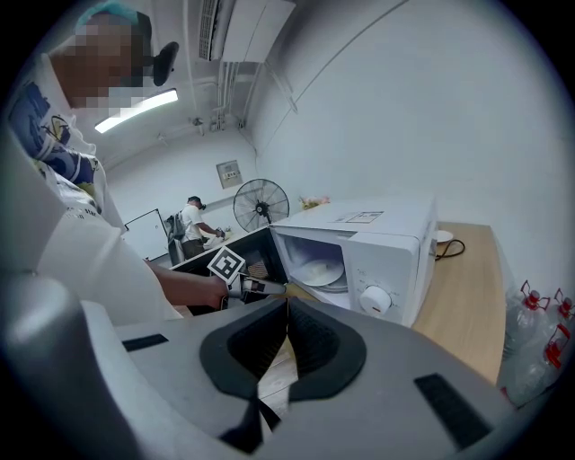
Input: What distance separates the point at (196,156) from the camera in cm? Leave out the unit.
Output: 226
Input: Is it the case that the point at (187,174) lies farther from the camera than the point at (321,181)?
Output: Yes.
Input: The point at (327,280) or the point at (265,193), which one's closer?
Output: point at (327,280)
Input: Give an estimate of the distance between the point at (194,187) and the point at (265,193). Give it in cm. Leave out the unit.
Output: 167
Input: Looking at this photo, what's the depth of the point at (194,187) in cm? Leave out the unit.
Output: 231
